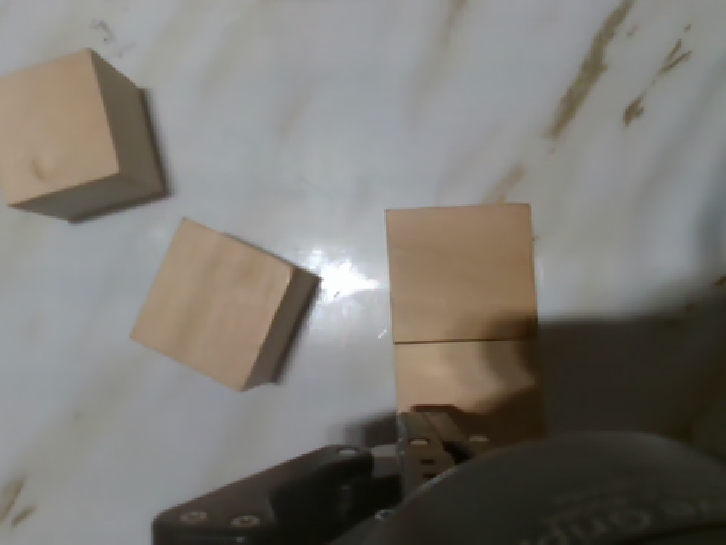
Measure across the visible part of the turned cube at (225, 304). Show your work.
Physical size ~ 5.0 cm
Edges: (196, 370), (252, 246)
Apparent size = sqrt((252 - 196)**2 + (370 - 246)**2) = 136 px
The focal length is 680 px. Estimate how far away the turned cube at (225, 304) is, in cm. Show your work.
Depth = focal length * physical size / apparent size = 680 * 5.0 / 136 = 25.0 cm
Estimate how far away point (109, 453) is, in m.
0.305
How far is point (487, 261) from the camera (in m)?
0.238
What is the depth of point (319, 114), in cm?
30.0
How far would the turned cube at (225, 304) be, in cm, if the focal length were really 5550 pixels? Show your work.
Depth = focal length * physical size / apparent size = 5550 * 5.0 / 136 = 204.0 cm
